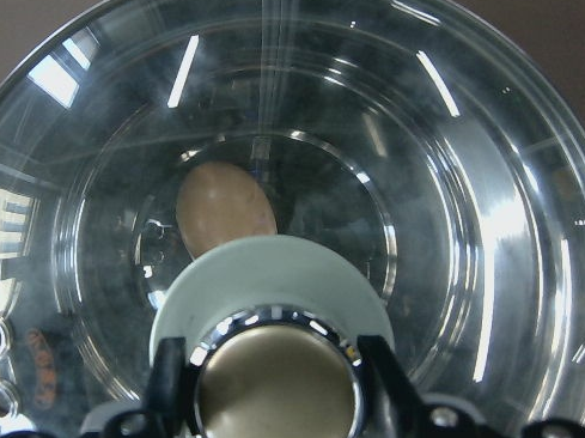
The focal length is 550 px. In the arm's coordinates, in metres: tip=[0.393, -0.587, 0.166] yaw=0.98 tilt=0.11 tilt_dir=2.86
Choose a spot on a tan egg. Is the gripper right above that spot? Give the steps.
Tan egg: at (221, 205)
Spot straight below the gripper: (270, 368)
Error right in the image ~ -0.018 m
Error up in the image ~ 0.042 m
Image right, in the arm's axes = (cos(yaw), sin(yaw)) = (cos(0.98), sin(0.98)) = (0.557, 0.830)
Image up, in the arm's axes = (-sin(yaw), cos(yaw)) = (-0.830, 0.557)
Move = error right * image right + error up * image up = -0.018 * (0.557, 0.830) + 0.042 * (-0.830, 0.557) = (-0.045, 0.008) m
Target = tip + move = (0.393, -0.587) + (-0.045, 0.008) = (0.348, -0.579) m
Length of the move = sqrt((-0.045)**2 + 0.008**2) = 0.046 m
Lined up (within 0.02 m)? 0.046 >= 0.02, so no
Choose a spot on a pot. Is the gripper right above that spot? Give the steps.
Pot: at (71, 143)
Spot straight below the gripper: (270, 368)
Error right in the image ~ -0.074 m
Error up in the image ~ 0.069 m
Image right, in the arm's axes = (cos(yaw), sin(yaw)) = (cos(0.98), sin(0.98)) = (0.557, 0.830)
Image up, in the arm's axes = (-sin(yaw), cos(yaw)) = (-0.830, 0.557)
Move = error right * image right + error up * image up = -0.074 * (0.557, 0.830) + 0.069 * (-0.830, 0.557) = (-0.098, -0.023) m
Target = tip + move = (0.393, -0.587) + (-0.098, -0.023) = (0.295, -0.610) m
Length of the move = sqrt((-0.098)**2 + (-0.023)**2) = 0.101 m
Lined up (within 0.02 m)? 0.101 >= 0.02, so no
